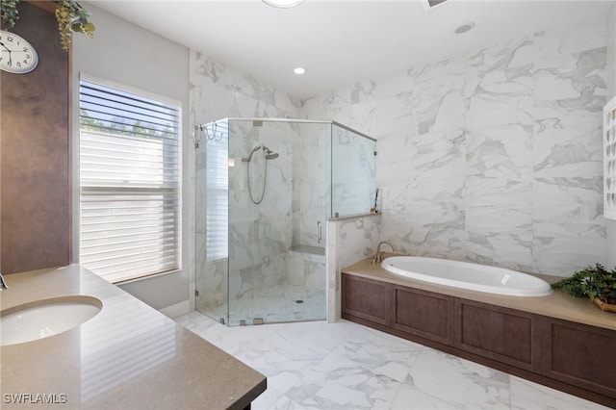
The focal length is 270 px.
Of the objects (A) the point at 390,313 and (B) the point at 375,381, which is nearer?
(B) the point at 375,381

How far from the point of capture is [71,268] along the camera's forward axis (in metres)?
1.78

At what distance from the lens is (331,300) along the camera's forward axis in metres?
2.68

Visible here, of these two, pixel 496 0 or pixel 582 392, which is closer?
pixel 582 392

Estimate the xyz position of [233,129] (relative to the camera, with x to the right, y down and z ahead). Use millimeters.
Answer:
(-760, -769, 2729)

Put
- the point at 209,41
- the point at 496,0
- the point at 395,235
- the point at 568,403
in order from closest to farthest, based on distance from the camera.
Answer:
the point at 568,403, the point at 496,0, the point at 209,41, the point at 395,235

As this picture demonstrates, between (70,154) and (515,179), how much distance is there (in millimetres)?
3848

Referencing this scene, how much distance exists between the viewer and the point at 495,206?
2.76 metres

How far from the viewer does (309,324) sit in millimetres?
2611

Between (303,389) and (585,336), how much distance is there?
5.88 ft

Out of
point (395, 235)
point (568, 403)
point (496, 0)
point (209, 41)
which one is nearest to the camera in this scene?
point (568, 403)

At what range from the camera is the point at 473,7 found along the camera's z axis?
218cm

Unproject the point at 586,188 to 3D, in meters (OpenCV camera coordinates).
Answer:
(2.47, -0.15, 2.37)

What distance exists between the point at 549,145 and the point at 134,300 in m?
3.44

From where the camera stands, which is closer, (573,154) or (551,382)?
(551,382)

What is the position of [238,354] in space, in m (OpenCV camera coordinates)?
(-0.55, 1.18, 2.11)

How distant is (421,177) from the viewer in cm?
320

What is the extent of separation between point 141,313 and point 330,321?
1975 mm

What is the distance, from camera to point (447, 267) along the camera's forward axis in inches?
113

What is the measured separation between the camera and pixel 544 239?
8.34 feet

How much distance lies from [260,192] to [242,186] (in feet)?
0.76

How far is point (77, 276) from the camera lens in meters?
1.57

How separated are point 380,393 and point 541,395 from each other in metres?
1.02
